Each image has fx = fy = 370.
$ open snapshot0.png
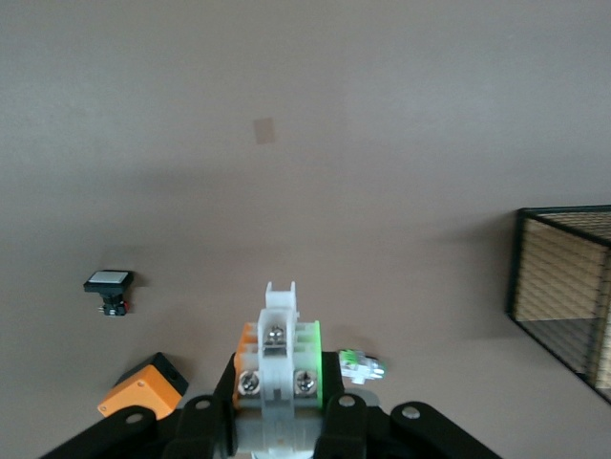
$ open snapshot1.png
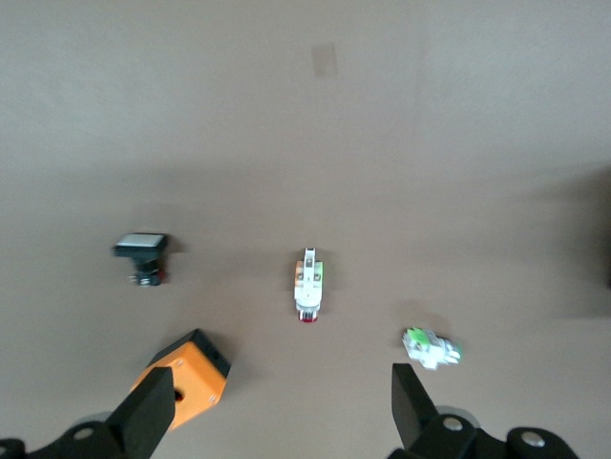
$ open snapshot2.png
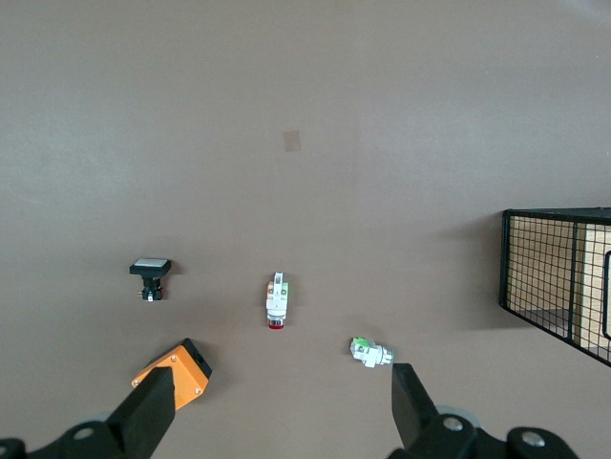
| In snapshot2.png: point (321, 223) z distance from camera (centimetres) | 56.9 |
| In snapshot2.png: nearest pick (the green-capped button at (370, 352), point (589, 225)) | point (589, 225) |
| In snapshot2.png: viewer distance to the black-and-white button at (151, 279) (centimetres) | 54.6 |
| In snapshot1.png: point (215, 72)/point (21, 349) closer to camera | point (215, 72) |
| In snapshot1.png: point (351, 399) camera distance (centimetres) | 49.2 |
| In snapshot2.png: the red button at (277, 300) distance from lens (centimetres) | 54.4 |
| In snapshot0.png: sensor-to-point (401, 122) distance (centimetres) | 45.4 |
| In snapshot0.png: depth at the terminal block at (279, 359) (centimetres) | 12.3 |
